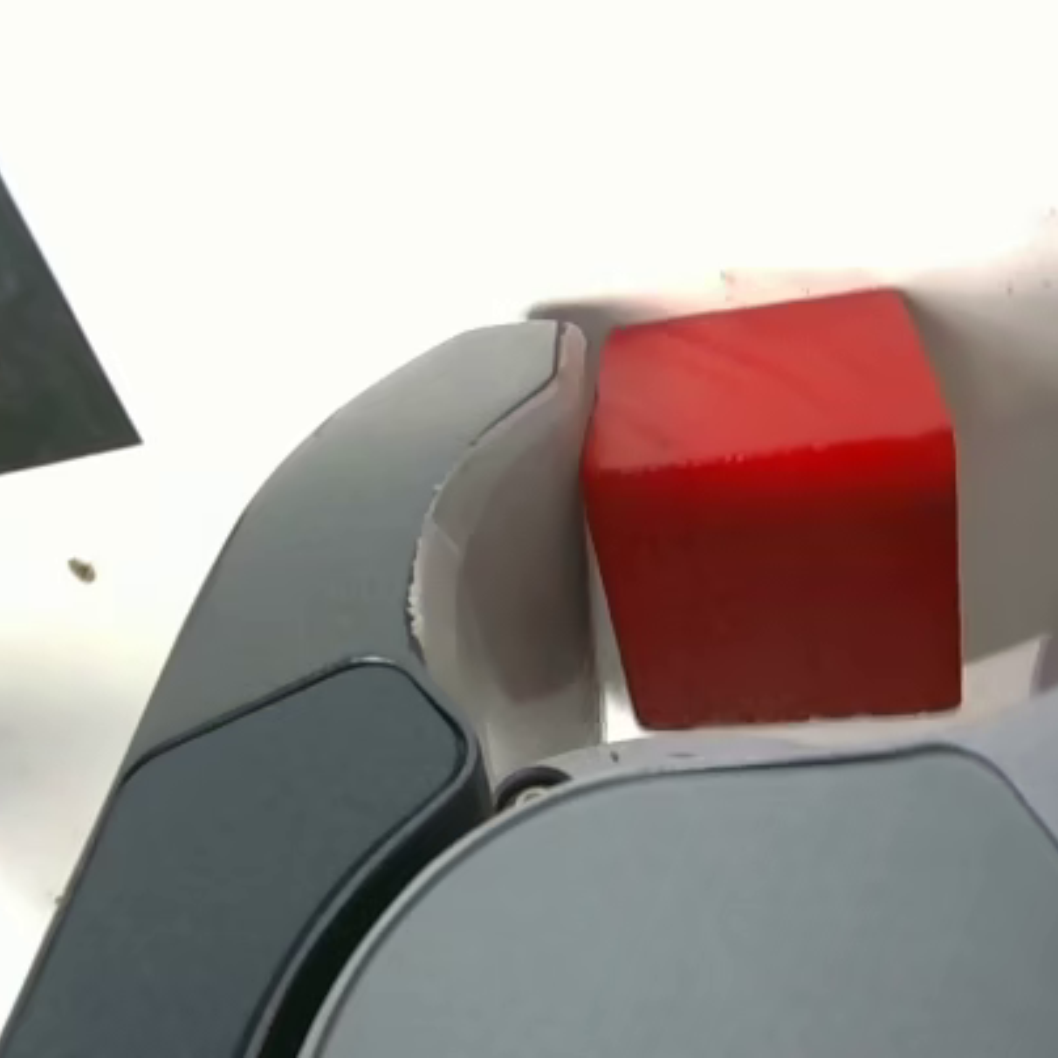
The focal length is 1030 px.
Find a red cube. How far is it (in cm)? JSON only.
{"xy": [768, 449], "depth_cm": 10.9}
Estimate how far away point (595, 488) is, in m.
0.11
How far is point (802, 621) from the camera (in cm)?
11.6
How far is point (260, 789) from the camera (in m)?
0.07
